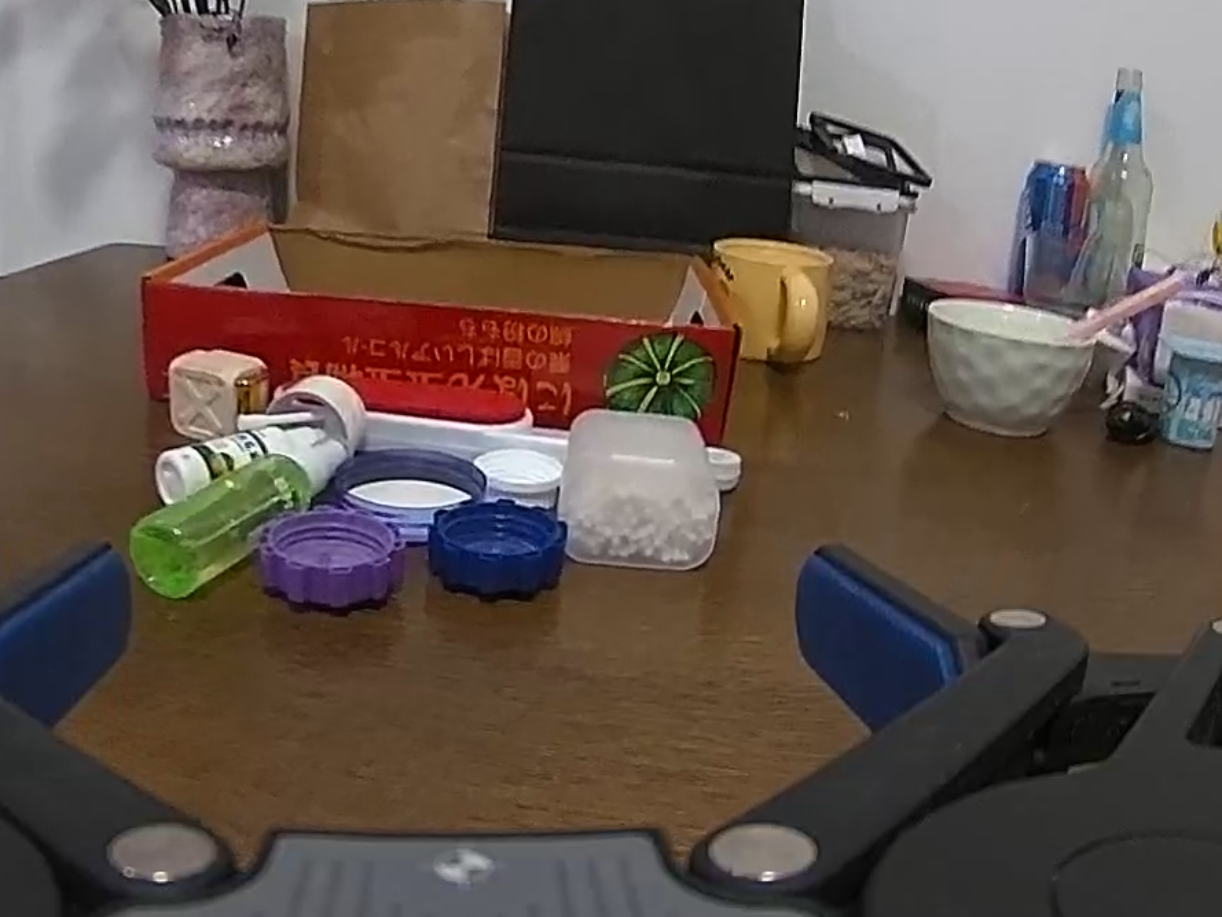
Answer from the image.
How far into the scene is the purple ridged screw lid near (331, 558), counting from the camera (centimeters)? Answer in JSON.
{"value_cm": 35.8}
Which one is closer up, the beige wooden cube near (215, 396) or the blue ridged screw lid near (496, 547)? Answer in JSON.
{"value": "blue ridged screw lid"}
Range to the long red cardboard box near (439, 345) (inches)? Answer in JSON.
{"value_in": 21.0}
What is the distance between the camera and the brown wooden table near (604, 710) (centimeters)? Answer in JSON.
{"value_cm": 30.8}
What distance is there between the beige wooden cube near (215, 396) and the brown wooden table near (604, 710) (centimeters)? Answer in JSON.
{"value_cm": 27.0}
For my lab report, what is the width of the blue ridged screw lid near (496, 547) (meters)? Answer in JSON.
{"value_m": 0.051}
